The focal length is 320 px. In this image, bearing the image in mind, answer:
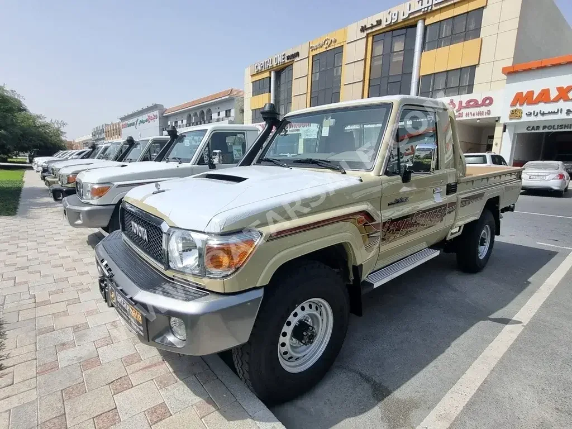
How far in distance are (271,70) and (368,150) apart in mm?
36855

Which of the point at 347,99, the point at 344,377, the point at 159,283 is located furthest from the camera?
the point at 347,99

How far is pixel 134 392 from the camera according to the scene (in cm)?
227

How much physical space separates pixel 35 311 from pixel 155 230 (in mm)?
2232

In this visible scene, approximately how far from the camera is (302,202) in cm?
215

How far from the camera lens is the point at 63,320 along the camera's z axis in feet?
10.6

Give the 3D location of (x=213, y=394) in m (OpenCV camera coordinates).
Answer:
(-0.51, 1.26, 2.24)

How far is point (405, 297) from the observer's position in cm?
398

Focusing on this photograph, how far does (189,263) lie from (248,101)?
135 feet

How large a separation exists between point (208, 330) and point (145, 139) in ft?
27.3

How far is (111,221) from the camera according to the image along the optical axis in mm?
5094

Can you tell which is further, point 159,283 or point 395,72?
point 395,72

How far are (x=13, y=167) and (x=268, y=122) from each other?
3497cm

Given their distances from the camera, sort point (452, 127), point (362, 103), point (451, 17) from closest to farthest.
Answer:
point (362, 103) → point (452, 127) → point (451, 17)

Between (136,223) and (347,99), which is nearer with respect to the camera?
(136,223)

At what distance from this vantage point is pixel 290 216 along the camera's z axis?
81.8 inches

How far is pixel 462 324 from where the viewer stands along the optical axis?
3.38m

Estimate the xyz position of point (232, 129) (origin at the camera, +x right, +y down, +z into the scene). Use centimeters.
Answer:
(-106, -169, 634)

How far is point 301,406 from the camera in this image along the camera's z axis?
2.27 meters

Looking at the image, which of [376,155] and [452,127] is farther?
[452,127]

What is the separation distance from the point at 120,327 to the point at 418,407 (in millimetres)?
2701

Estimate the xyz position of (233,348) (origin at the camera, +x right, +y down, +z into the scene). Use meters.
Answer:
(-0.33, 0.84, 2.01)

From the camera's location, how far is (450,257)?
5.50m
